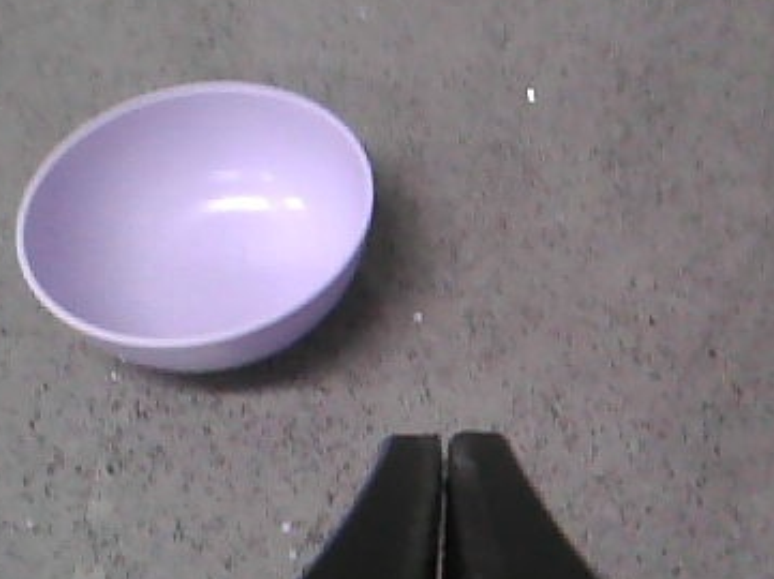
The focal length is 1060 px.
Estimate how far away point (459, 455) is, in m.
0.109
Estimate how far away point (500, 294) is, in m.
0.444
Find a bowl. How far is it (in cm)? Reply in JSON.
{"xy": [194, 226], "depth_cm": 45.8}
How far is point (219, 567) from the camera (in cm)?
37.4
